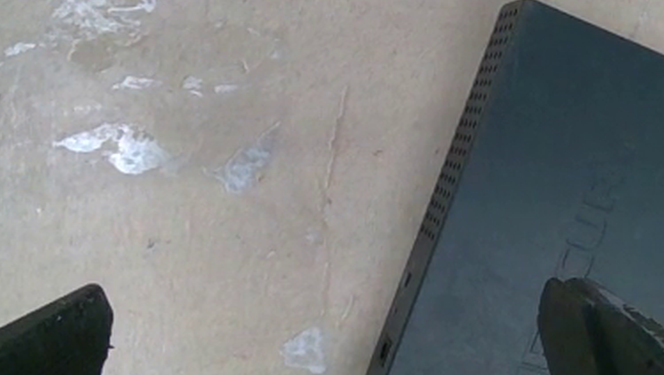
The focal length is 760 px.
As the crow flies, the surface at (x=193, y=27) to the surface at (x=319, y=374) is 5.1 in.
The distance of the surface at (x=193, y=198) from the surface at (x=551, y=16) is about 5.3 in.
The distance between the lens and the surface at (x=193, y=27) is 10.2 in.
The distance between the lens and the surface at (x=525, y=285) is 10.1 in.
